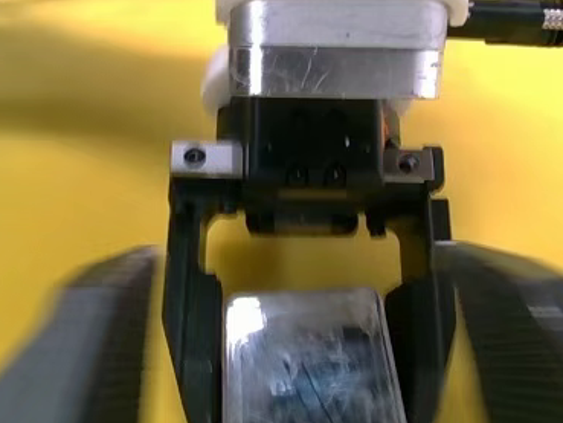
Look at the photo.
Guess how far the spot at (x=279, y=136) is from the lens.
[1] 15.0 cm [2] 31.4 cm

[1]

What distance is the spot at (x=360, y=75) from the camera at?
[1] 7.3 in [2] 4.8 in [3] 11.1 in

[2]

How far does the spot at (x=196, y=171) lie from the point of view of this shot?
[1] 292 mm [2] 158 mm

[2]

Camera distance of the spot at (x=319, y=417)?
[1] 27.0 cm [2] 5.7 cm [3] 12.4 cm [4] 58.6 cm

[3]

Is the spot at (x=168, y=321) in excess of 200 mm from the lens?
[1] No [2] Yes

[1]

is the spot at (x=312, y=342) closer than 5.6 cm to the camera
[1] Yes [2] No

[2]

